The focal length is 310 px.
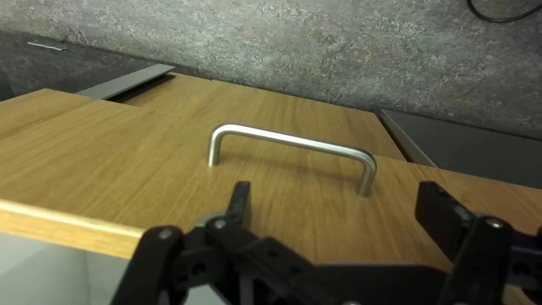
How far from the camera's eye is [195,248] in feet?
0.367

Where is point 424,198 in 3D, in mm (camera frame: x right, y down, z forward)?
(74, 22, 152)

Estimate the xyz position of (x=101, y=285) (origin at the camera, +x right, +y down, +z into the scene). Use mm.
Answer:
(-182, 142, 332)

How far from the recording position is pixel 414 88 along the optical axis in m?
0.927

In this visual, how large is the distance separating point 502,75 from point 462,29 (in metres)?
0.184

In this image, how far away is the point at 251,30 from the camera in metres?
0.897

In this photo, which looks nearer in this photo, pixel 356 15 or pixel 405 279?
pixel 405 279

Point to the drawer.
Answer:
[139,169]

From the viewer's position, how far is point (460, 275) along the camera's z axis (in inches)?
3.17

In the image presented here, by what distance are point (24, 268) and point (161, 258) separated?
8.63 inches

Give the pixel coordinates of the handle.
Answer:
(292, 139)

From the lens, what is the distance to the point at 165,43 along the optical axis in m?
0.930

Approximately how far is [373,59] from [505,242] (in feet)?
2.917

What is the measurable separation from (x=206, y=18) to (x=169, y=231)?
2.953 ft

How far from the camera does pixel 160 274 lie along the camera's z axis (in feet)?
0.293

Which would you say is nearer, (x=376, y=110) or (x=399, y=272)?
(x=399, y=272)

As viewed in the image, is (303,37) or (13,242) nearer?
(13,242)

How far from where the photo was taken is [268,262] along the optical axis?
8.7cm

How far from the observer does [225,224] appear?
0.115m
